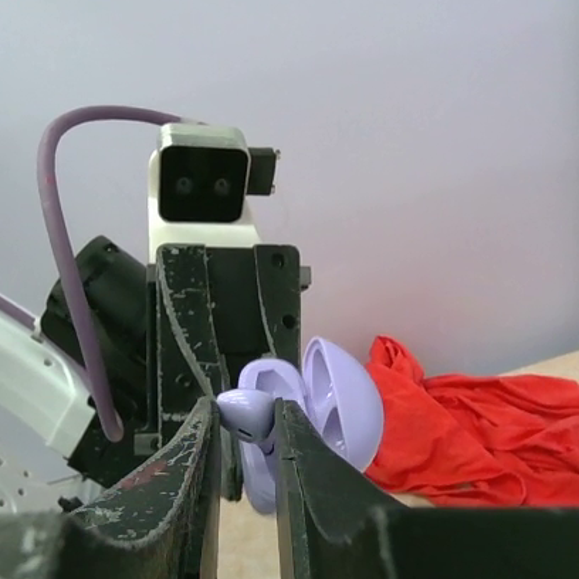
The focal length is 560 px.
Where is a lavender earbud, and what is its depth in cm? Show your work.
Position in the image: (249, 407)
Edges: (245, 389), (245, 440)
Size in pixels = 440 − 389 = 51 px
Actual size ≈ 1.3 cm
Depth = focal length × actual size / size in pixels = 560 × 1.3 / 51 = 14.3 cm
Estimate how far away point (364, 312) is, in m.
0.774
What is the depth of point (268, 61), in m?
0.644
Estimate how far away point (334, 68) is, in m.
0.662
